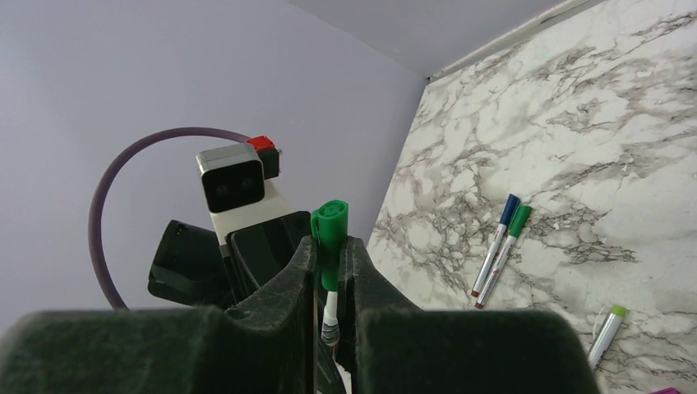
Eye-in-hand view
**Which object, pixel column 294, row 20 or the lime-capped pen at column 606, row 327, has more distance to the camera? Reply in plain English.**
I'd go with pixel column 294, row 20.

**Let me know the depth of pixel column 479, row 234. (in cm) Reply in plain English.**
Looks like 49.9 centimetres.

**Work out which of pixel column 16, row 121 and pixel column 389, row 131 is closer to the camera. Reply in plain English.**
Pretty sure it's pixel column 16, row 121.

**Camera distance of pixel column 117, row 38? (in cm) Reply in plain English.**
Looks like 66.9 centimetres.

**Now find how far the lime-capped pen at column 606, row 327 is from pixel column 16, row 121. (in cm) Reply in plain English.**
I get 90.1 centimetres.

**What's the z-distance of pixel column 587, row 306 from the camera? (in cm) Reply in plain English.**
About 33.2 centimetres from the camera.

